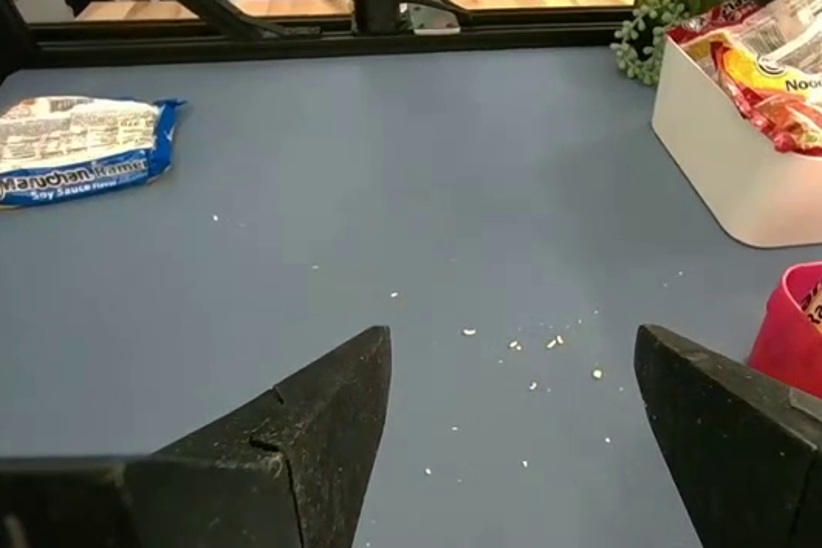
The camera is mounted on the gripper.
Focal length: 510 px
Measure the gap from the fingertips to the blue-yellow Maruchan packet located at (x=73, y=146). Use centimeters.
41.0
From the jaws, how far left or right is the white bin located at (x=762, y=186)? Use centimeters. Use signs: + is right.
17.0
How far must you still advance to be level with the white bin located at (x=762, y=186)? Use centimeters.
22.5
